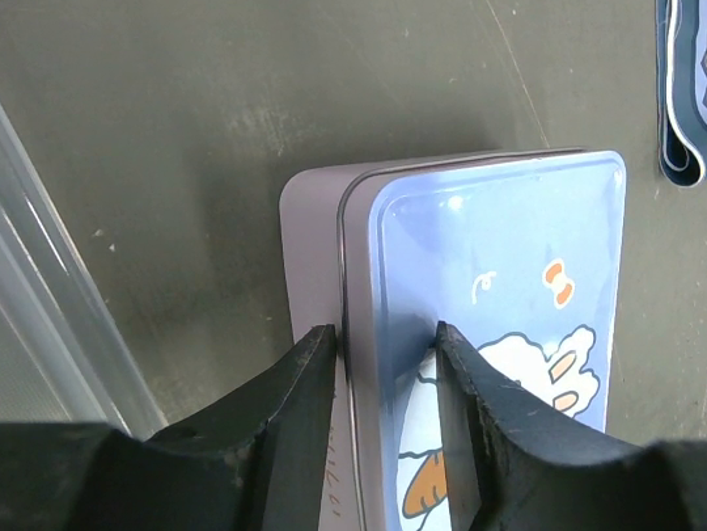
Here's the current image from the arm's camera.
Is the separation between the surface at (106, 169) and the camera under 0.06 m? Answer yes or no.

no

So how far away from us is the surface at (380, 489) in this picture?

0.146 m

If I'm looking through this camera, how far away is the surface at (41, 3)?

0.125 m

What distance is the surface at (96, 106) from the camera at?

0.135 m

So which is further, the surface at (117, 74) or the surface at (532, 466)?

the surface at (117, 74)

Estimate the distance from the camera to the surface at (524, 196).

0.154 m

